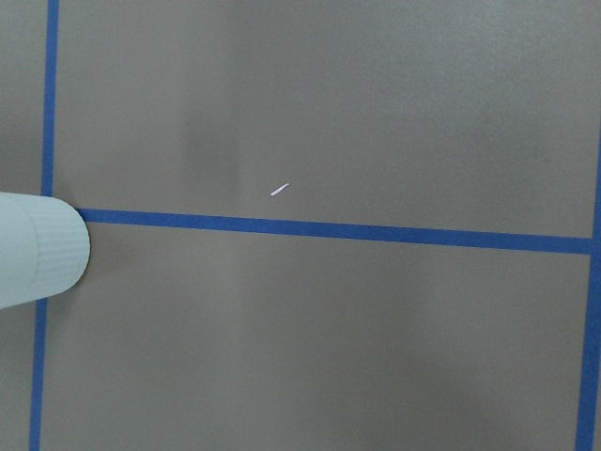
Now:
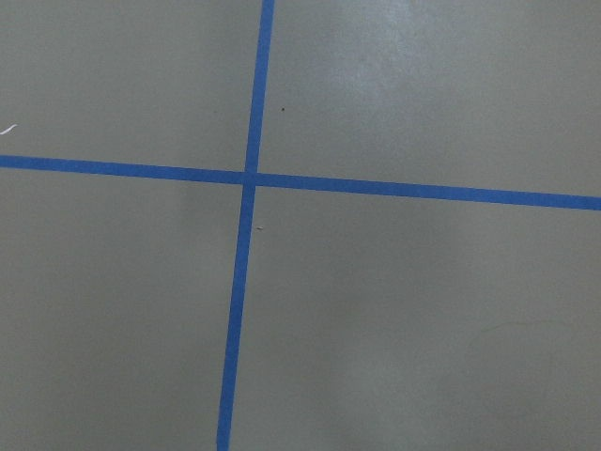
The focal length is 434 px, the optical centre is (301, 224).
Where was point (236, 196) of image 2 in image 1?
[581, 270]
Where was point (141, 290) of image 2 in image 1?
[458, 382]
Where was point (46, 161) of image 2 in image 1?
[330, 226]
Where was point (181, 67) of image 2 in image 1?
[498, 104]
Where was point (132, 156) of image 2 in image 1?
[439, 220]
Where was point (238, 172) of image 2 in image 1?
[584, 239]
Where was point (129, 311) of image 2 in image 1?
[444, 406]
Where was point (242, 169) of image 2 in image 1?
[589, 235]
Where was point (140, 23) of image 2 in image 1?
[439, 50]
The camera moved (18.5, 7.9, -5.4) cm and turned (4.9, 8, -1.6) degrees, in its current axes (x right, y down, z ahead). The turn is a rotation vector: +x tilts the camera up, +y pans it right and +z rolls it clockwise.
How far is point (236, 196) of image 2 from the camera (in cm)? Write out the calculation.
Match in image 1: (581, 270)
Lens distortion: small
With the camera's turn undone = (581, 270) rotated by (-4.9, -8, 1.6) degrees = (503, 310)
Shift in x = 503 − 236 = 267 px
Pixels from centre = 503 − 301 = 202 px
Depth = (focal length × move right − pixels from centre × move ahead) ÷ shift = (434 × 18.5 − 202 × (-5.4)) ÷ 267 = (8029 − (-1090.8)) ÷ 267 = 9119.8 ÷ 267 = 34.2 cm
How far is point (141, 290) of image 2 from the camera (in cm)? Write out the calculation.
Match in image 1: (458, 382)
Lens distortion: small
With the camera's turn undone = (458, 382) rotated by (-4.9, -8, 1.6) degrees = (392, 422)
Shift in x = 392 − 141 = 251 px
Pixels from centre = 392 − 301 = 91 px
Depth = (focal length × move right − pixels from centre × move ahead) ÷ shift = (434 × 18.5 − 91 × (-5.4)) ÷ 251 = (8029 − (-491.4)) ÷ 251 = 8520.4 ÷ 251 = 33.9 cm
